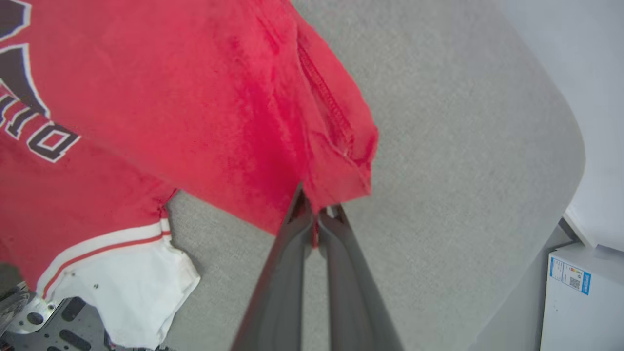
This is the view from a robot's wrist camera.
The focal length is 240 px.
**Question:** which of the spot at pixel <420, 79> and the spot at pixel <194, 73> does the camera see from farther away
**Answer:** The spot at pixel <420, 79> is further.

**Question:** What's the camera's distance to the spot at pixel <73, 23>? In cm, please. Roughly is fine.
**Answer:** 17 centimeters, roughly.

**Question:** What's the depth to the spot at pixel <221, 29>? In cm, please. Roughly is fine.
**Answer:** About 19 centimeters.

